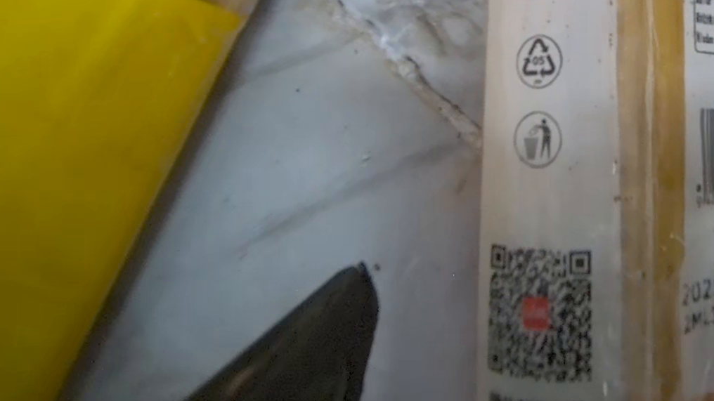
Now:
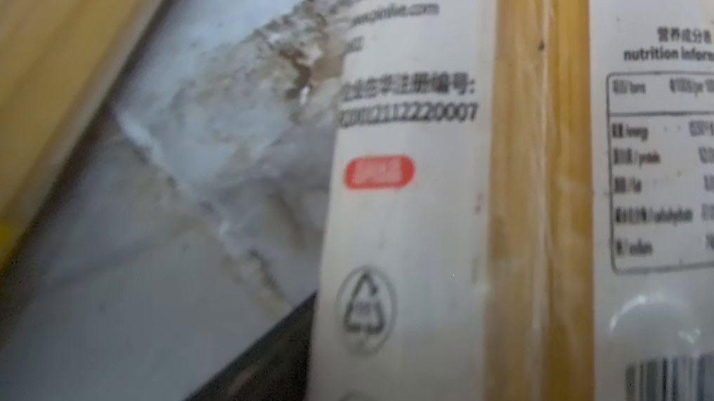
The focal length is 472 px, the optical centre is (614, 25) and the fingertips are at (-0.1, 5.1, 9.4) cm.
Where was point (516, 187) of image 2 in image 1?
out of view
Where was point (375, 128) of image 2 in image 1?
out of view
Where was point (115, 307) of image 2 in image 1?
[308, 90]
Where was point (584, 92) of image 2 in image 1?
out of view
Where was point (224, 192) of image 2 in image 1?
[382, 13]
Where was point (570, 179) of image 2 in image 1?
out of view
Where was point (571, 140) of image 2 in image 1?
out of view
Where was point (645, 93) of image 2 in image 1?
out of view
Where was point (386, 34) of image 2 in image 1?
out of view
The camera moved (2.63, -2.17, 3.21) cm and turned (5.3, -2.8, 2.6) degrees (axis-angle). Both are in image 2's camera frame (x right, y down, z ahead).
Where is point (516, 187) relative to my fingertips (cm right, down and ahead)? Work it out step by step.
Same point in image 1: out of view, so can't triangulate
Depth by eye ~ 7.5 cm
Right of the camera ~ -1.6 cm
Down from the camera ~ 2.4 cm
From the fingertips = (right, down, depth) - fingertips = (-1.6, 2.4, 7.5) - (-0.1, 5.1, 9.4) = (-1.5, -2.7, -1.9) cm
Between the fingers? no
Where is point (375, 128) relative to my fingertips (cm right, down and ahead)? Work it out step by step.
Same point in image 1: out of view, so can't triangulate
Depth by eye ~ 7.6 cm
Right of the camera ~ -3.8 cm
Down from the camera ~ 1.5 cm
From the fingertips = (right, down, depth) - fingertips = (-3.8, 1.5, 7.6) - (-0.1, 5.1, 9.4) = (-3.7, -3.6, -1.8) cm
Between the fingers? no
